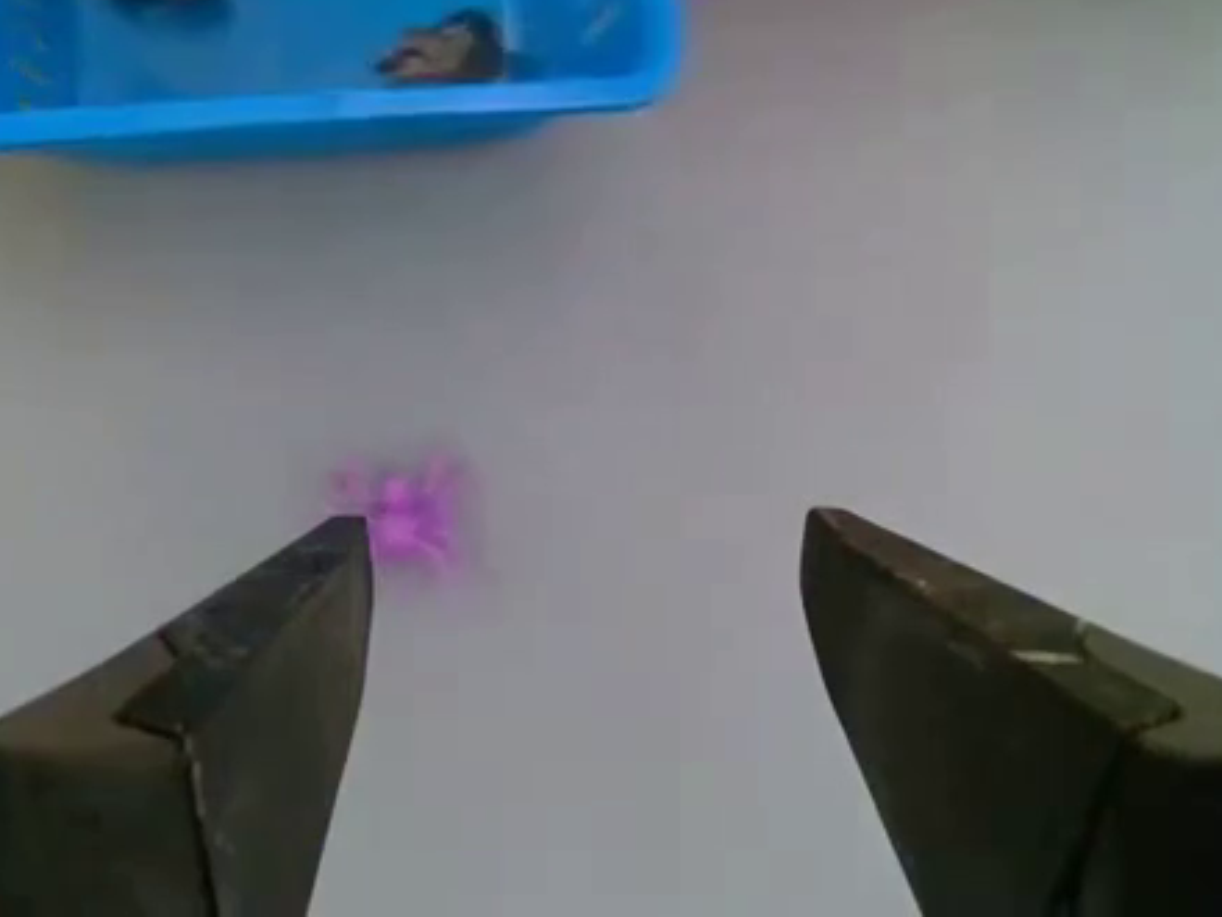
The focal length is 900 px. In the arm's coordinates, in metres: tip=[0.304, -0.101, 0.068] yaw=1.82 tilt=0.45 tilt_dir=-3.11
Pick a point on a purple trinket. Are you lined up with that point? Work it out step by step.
Purple trinket: pixel (412, 507)
Spot straight below the gripper: (512, 538)
Gap right in the image ≈ -0.020 m
Gap up in the image ≈ 0.006 m
Image right, in the arm's axes = (cos(yaw), sin(yaw)) = (cos(1.82), sin(1.82)) = (-0.247, 0.969)
Image up, in the arm's axes = (-sin(yaw), cos(yaw)) = (-0.969, -0.247)
Move = gap right × image right + gap up × image up = -0.020 × (-0.247, 0.969) + 0.006 × (-0.969, -0.247) = (-0.001, -0.021) m
Target = tip + move = (0.304, -0.101) + (-0.001, -0.021) = (0.303, -0.122) m
Length of the move = √((-0.001)² + (-0.021)²) = 0.021 m
Lined up (within 0.02 m)? 0.021 ≥ 0.02, so no
